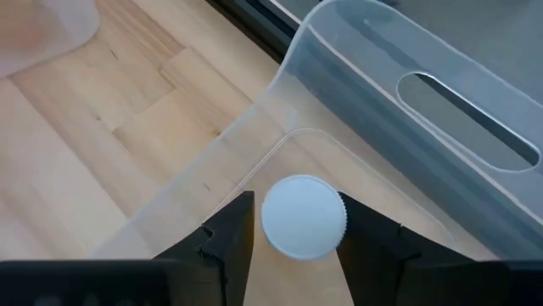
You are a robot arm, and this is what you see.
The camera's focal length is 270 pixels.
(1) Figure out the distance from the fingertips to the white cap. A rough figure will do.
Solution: 4cm
